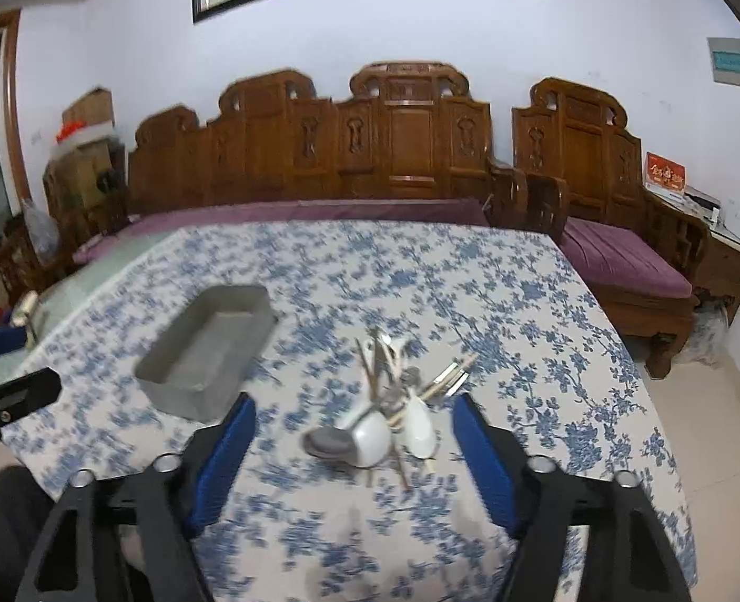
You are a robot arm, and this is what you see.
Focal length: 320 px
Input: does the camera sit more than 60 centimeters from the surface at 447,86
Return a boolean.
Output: true
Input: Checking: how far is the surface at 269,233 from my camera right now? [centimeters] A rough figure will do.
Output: about 78 centimeters
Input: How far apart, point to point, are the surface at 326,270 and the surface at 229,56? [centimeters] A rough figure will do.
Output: about 153 centimeters
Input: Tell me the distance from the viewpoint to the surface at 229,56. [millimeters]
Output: about 1220 millimeters
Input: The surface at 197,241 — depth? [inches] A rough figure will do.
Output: about 31 inches
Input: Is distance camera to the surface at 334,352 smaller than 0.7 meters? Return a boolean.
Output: true
